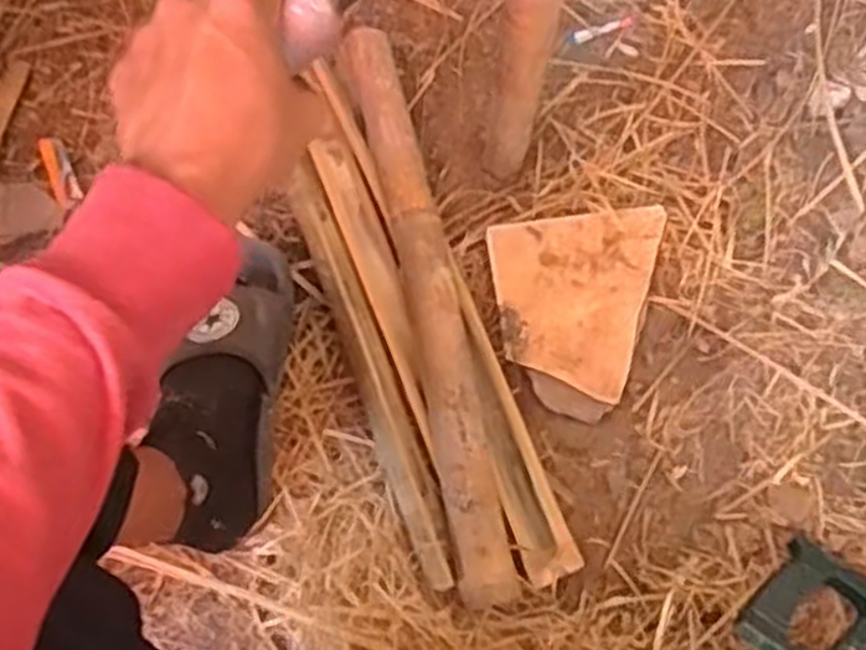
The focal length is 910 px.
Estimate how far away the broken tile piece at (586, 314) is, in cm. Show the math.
Opposite edges: (590, 212), (590, 423)
Physical span ≈ 17.4 cm
Apparent span = 423 - 212 = 211 px
Depth = focal length × physical span / apparent span = 910 × 17.4 / 211 = 75.0 cm
